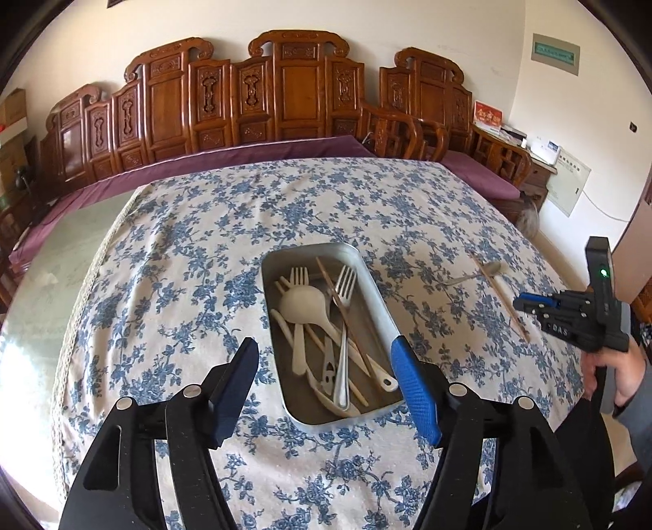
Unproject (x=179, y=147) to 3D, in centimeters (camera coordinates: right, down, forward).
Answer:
(-76.4, -67.9, 101.6)

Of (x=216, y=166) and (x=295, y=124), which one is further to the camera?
(x=295, y=124)

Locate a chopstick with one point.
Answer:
(505, 302)

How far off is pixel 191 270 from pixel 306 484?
0.33m

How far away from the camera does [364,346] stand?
0.925ft

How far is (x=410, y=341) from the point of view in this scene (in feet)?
0.95

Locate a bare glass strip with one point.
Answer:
(53, 281)

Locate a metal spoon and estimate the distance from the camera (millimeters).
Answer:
(492,268), 380 millimeters

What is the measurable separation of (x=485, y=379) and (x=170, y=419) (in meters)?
0.33

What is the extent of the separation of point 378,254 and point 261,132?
3.546ft

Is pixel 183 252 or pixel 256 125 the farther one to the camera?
pixel 256 125

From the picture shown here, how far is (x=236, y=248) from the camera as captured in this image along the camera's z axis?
384mm

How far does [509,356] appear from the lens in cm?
27.1

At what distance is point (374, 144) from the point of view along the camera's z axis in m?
1.08

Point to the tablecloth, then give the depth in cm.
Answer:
[212,244], 38.3 cm

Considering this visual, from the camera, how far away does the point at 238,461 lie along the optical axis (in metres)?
0.18

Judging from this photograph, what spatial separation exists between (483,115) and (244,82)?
61.80 inches

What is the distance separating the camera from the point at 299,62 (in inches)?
36.59

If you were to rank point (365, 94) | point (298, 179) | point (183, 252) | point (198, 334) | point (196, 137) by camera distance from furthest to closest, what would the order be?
point (365, 94)
point (196, 137)
point (298, 179)
point (183, 252)
point (198, 334)

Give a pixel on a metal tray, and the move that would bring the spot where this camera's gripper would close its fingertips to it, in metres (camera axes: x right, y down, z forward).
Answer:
(368, 281), offset (0.051, -0.031, 0.158)

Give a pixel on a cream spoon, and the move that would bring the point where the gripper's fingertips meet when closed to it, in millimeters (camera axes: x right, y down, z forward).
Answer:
[303, 304], offset (-25, -4, 154)

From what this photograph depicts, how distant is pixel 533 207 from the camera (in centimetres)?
131.4

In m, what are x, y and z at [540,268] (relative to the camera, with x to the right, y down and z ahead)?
(0.487, -0.020, 0.414)
